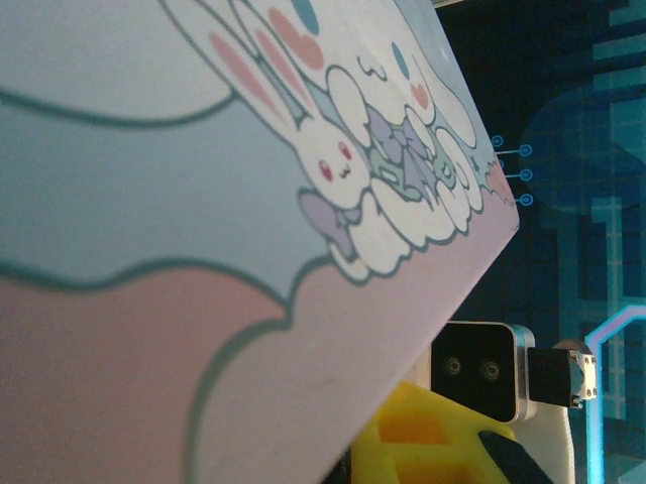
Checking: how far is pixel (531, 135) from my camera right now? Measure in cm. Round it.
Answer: around 58cm
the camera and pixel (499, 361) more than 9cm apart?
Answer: yes
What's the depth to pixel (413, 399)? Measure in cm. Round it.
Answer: around 7cm
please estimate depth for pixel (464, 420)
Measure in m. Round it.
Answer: around 0.06m
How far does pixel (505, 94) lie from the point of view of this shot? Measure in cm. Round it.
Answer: around 59cm
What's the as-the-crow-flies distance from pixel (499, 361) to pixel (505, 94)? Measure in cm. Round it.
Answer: around 55cm
